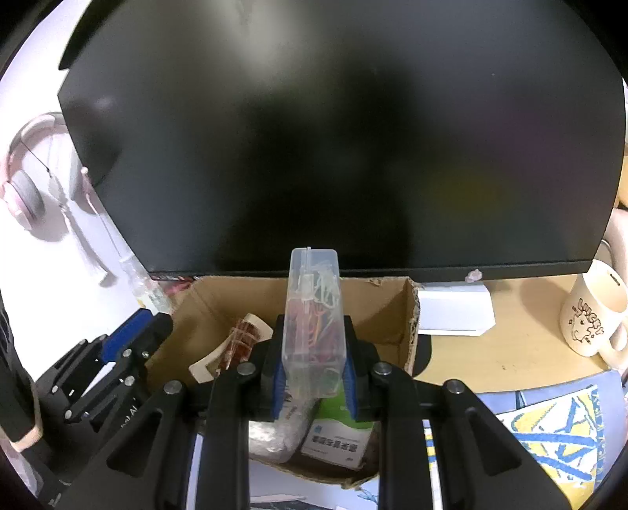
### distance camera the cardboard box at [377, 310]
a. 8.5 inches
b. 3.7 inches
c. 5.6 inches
a.

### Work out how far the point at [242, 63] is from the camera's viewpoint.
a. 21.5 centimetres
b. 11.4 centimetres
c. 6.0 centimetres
b.

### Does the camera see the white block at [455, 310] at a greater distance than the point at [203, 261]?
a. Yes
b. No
b.

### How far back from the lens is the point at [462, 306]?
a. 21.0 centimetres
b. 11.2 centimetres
a.

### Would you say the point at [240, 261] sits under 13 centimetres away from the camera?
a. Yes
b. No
b.

